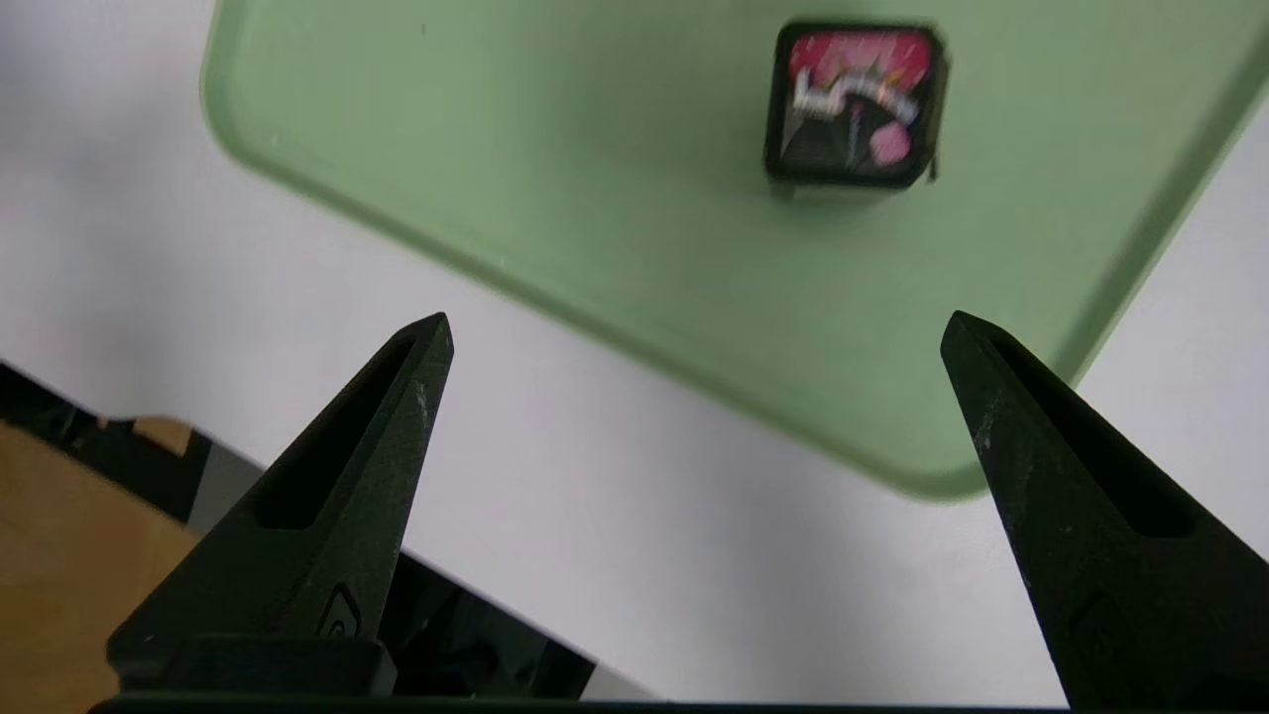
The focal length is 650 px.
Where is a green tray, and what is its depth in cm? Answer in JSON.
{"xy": [595, 228], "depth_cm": 26.6}
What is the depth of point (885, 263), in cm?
24.2
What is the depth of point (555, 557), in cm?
29.6
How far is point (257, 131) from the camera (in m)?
0.295
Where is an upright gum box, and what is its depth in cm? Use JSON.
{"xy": [856, 103], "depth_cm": 16.3}
